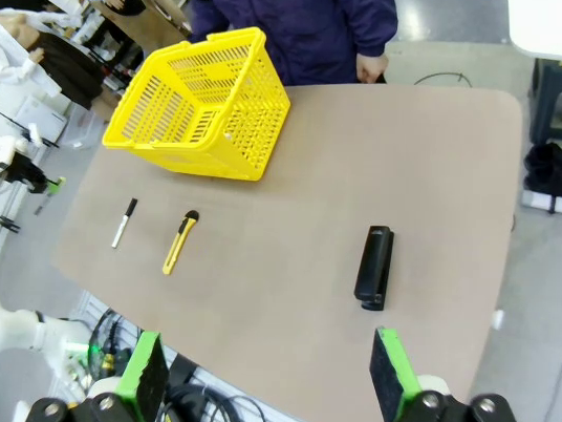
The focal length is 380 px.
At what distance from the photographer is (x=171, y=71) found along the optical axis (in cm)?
82.6

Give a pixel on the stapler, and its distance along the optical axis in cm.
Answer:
[375,266], 50.5 cm

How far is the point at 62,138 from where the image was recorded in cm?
358.4

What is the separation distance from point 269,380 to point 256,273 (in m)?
0.186

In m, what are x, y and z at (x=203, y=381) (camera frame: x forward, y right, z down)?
(0.777, -0.169, 0.380)

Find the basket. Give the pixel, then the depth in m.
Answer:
[201,107], 0.909 m

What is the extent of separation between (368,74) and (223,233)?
54.9 centimetres

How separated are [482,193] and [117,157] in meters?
0.973

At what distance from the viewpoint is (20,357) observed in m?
2.573

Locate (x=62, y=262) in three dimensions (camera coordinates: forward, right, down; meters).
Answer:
(1.008, -0.658, 0.154)

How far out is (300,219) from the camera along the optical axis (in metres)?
0.653

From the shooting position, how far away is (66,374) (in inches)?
36.26

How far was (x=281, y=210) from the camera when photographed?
682 mm

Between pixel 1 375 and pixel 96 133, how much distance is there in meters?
2.505

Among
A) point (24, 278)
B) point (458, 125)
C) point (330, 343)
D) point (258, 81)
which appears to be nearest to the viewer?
point (330, 343)

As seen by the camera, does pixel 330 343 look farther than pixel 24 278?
No

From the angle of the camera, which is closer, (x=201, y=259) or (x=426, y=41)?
(x=201, y=259)

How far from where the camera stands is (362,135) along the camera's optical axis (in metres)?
0.658

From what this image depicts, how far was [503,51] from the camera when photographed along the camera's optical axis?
5.138 ft
